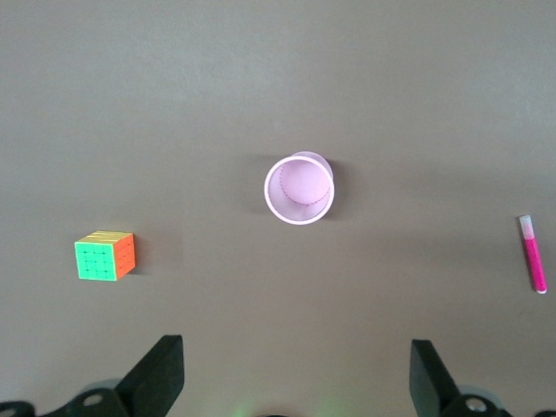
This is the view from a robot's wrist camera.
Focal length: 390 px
Which way in the onboard image, up or down, gets the tool pointing at the cup? Answer in a sentence.
As shown by the wrist cam, the gripper reaches the cup in aim by moving up.

Depth estimate for the cup, please. In cm, please. Answer in a sentence.
From the lens, the cup is about 57.7 centimetres away.

